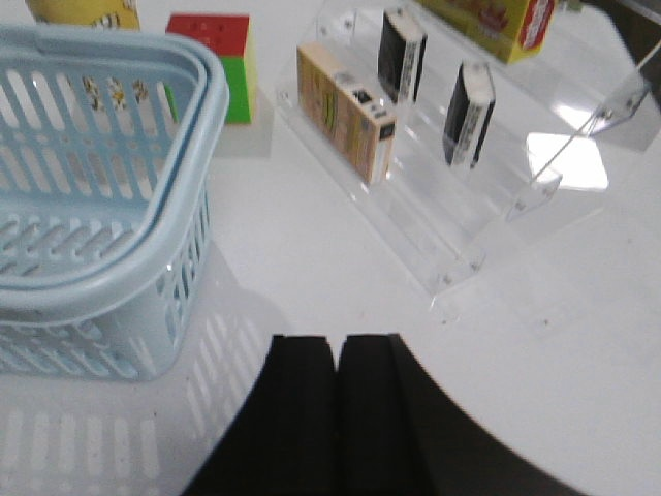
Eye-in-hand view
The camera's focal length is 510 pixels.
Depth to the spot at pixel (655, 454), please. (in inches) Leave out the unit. 14.8
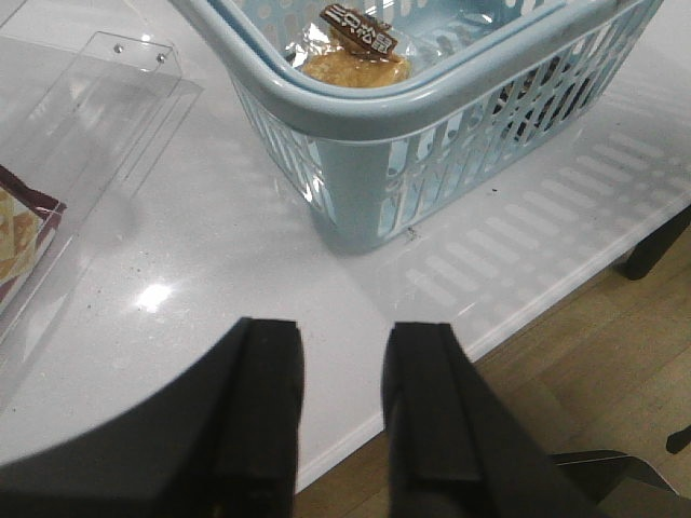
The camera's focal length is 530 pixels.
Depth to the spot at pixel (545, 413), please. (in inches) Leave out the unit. 42.5
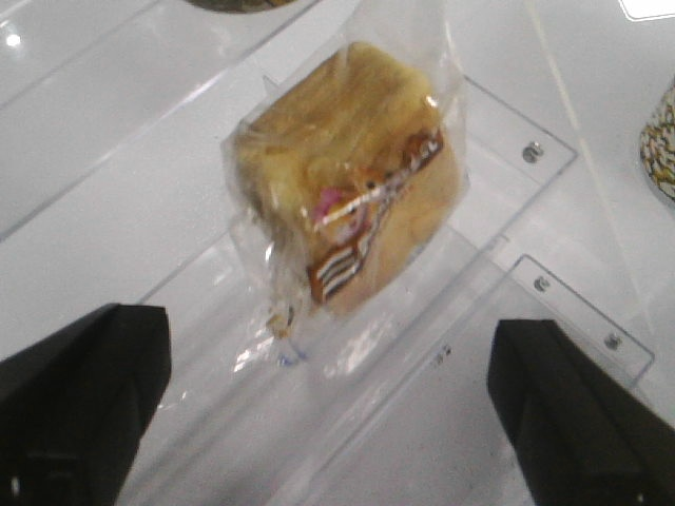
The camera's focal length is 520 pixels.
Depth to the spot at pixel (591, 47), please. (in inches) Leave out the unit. 15.3
